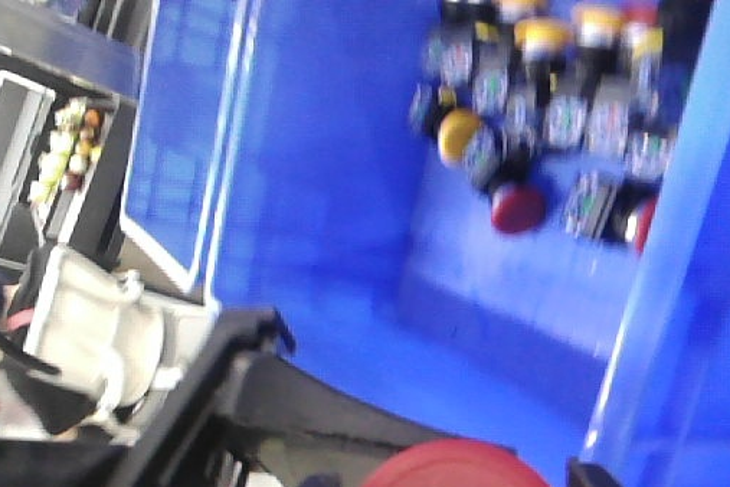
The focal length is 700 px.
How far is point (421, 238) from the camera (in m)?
0.560
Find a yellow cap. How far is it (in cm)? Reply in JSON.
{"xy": [460, 126], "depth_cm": 48.9}
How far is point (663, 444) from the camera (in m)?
0.195
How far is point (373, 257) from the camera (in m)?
0.567
